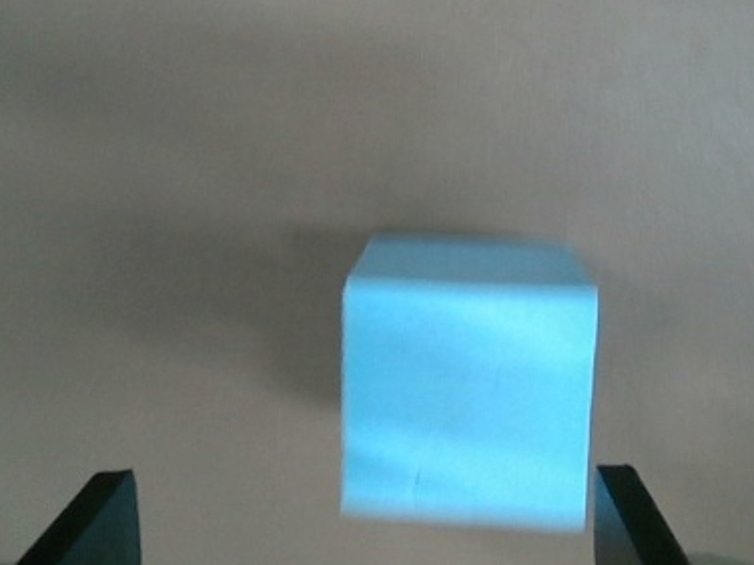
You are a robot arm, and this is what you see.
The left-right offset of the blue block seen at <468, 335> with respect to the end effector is 23 millimeters to the right.
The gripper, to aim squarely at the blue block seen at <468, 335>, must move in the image up.
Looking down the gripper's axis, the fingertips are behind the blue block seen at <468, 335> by 27 millimeters.
